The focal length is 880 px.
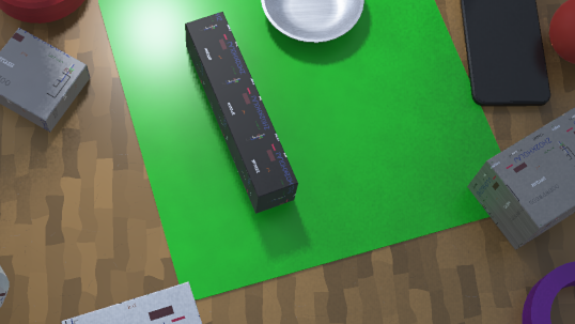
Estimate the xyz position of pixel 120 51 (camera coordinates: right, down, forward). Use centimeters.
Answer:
(-16.7, -11.0, 87.8)

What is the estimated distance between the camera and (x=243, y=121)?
811 mm

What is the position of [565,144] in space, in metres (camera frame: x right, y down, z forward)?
(0.246, -0.015, 0.805)

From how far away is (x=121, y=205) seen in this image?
2.681 ft

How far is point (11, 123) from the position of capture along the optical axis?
84.1 cm

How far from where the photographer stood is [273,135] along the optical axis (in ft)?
2.650

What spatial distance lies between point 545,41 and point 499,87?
0.081 meters

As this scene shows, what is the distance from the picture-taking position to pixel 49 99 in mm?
824

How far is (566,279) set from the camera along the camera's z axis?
800 millimetres

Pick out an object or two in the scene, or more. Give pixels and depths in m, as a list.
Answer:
- box [34,79]: 0.831 m
- phone [502,36]: 0.910 m

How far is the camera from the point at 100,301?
2.561 feet

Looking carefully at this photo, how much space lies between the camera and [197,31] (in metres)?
0.844

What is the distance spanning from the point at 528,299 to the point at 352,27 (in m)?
0.310
